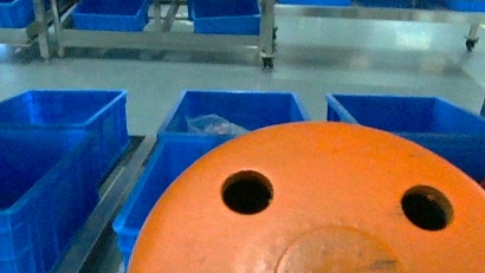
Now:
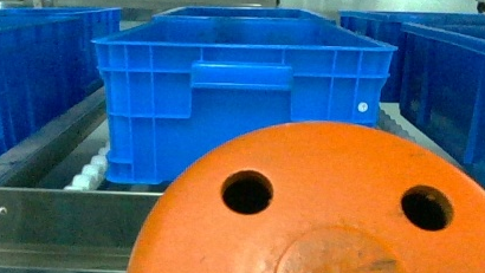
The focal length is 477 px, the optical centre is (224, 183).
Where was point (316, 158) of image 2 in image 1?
moved
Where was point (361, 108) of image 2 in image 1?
out of view
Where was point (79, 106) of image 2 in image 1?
[96, 220]
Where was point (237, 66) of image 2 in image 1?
hidden
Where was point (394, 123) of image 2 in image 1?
hidden
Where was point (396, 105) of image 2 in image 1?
hidden
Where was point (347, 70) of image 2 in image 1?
hidden
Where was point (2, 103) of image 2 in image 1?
[37, 249]
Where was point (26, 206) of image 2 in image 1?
out of view
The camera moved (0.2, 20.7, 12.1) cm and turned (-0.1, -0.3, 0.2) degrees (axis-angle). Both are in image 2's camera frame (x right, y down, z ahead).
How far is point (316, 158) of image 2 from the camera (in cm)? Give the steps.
In image 1: it moved, so can't triangulate
Depth by eye ≈ 8.6 cm
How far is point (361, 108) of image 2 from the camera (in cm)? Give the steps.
In image 1: out of view, so can't triangulate
Depth by eye ≈ 51.8 cm
